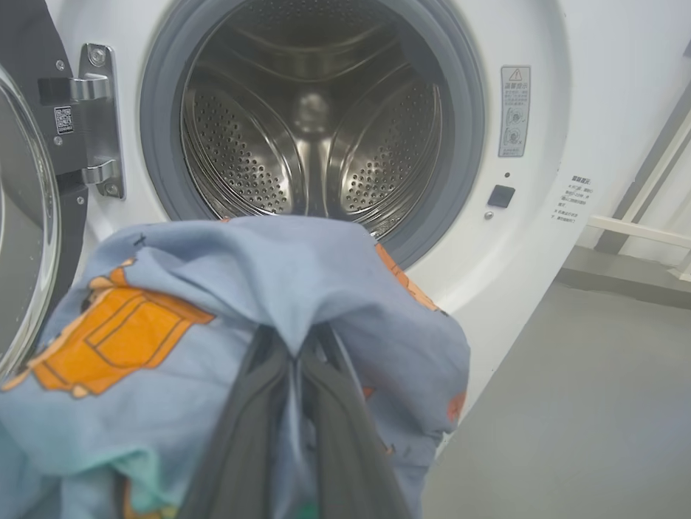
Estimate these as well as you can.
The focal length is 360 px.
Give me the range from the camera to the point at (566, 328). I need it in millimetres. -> 1100
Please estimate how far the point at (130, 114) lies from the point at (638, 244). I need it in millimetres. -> 1777
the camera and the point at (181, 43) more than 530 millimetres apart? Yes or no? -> No
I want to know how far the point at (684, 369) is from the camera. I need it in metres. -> 1.058
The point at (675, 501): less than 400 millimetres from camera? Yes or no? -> No
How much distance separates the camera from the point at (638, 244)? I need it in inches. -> 59.3
